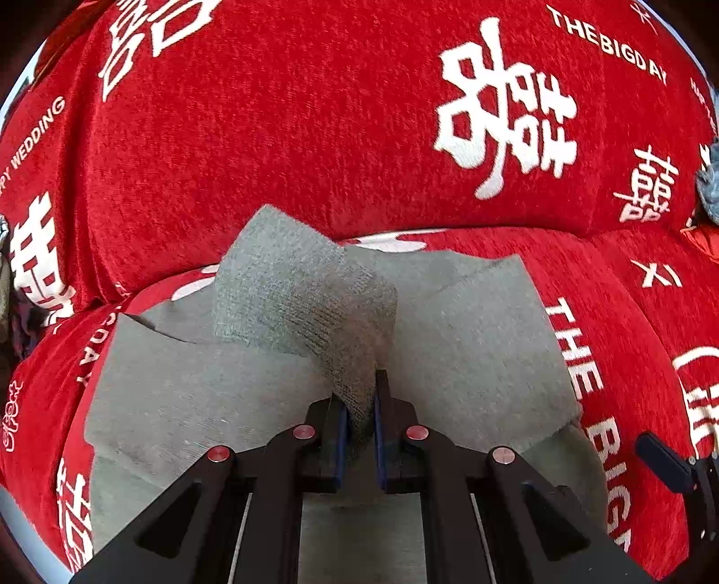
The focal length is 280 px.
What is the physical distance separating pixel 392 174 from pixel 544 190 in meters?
0.182

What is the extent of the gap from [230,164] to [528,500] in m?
0.305

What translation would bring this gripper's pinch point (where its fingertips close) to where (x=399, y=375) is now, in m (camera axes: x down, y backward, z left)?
(0.012, -0.053, -0.026)

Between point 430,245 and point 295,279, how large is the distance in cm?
21.5

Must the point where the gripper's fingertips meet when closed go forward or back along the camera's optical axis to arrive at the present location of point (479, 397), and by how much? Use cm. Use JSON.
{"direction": "forward", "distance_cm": 3.0}

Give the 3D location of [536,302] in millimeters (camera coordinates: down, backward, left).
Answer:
(-4, -191, -141)

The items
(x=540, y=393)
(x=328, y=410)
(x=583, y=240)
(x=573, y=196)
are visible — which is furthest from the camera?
(x=583, y=240)

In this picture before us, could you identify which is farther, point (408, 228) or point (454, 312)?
point (408, 228)

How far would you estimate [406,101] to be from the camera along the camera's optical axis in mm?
195

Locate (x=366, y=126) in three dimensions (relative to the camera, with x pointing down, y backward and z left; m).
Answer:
(-0.160, -0.209, -0.004)

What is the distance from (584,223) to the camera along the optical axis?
29.5 centimetres

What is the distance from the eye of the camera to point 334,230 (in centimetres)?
29.6

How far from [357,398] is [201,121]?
27.9 centimetres

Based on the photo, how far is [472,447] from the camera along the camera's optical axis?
0.461 feet

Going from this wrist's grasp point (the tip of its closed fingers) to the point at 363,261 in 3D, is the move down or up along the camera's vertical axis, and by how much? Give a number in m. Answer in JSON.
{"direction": "up", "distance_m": 0.078}

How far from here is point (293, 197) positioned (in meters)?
0.253

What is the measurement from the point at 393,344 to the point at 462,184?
0.178m

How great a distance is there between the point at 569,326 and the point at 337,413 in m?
0.218

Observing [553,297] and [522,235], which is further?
[522,235]

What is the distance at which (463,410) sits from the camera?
15.7cm

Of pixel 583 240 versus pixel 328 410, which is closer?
pixel 328 410

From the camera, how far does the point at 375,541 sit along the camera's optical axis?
0.365ft

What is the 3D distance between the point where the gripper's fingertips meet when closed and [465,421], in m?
0.077

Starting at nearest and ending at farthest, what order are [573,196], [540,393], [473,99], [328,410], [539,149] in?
[328,410] → [540,393] → [473,99] → [539,149] → [573,196]

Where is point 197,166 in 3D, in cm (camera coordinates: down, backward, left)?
(-14.0, -21.6, 16.5)

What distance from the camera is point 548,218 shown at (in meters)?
0.285

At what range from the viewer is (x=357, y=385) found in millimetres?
101
